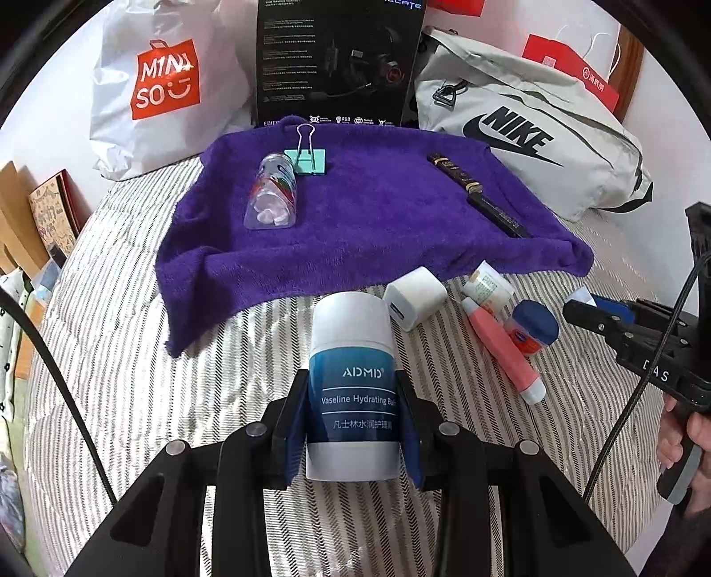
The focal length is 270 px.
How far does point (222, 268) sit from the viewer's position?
140 mm

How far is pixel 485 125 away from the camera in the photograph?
275 millimetres

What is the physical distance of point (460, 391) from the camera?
150 mm

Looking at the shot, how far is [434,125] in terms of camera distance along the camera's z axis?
0.327 m

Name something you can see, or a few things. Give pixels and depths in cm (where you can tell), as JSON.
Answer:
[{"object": "purple towel", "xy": [378, 222], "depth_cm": 21.7}, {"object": "balm stick", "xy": [351, 391], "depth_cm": 9.1}, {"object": "clear bottle", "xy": [272, 200]}, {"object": "bedcover", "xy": [133, 377], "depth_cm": 13.1}, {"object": "binder clip", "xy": [310, 158], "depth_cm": 24.1}, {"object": "shopping bag", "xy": [169, 84]}]

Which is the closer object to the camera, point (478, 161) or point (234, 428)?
point (234, 428)

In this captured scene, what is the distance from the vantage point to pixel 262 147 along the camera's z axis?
0.249 meters

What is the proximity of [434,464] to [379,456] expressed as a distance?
2.2 cm

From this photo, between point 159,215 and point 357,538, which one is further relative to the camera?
point 159,215

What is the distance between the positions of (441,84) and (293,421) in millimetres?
440

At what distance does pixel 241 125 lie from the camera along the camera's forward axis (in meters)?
0.291

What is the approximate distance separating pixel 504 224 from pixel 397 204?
11.0 centimetres

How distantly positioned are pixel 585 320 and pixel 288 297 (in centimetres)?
21.5

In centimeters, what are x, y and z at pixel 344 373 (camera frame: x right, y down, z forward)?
(-0.3, 2.3, 9.5)

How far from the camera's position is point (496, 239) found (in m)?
0.174

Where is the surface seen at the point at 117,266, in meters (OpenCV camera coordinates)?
(-0.209, -0.037, 0.176)

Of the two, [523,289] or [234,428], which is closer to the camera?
[234,428]

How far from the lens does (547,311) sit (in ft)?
0.486
